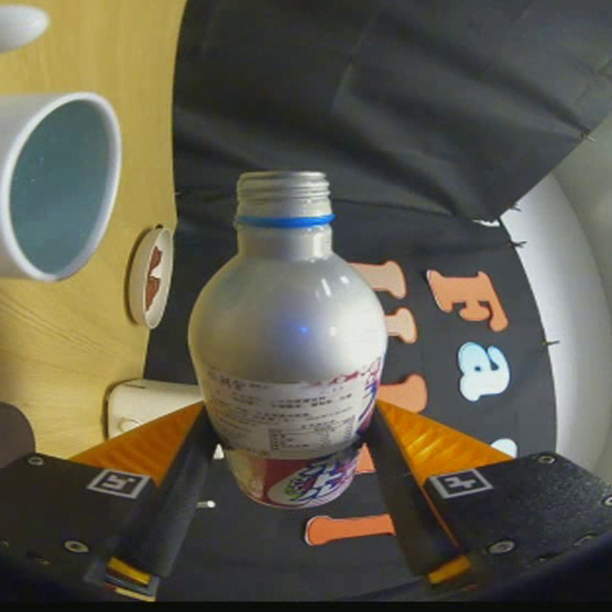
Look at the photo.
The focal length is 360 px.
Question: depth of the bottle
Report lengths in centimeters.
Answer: about 9.3 centimeters

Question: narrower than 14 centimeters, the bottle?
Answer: yes

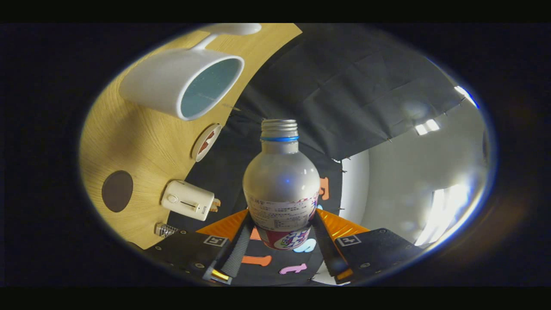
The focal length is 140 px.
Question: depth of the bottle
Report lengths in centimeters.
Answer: about 9.4 centimeters

